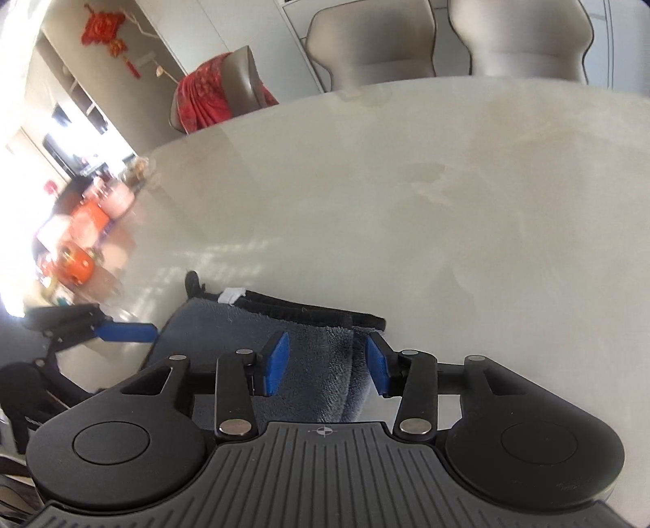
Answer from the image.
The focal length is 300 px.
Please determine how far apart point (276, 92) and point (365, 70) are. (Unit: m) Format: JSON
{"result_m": 0.634}
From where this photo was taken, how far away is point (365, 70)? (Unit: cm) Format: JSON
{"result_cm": 85.9}
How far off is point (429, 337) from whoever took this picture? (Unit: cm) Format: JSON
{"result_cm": 17.4}
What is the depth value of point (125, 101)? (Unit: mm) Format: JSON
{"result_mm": 2080}
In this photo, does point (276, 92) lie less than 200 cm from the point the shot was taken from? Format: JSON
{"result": true}
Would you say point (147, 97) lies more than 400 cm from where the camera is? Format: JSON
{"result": false}
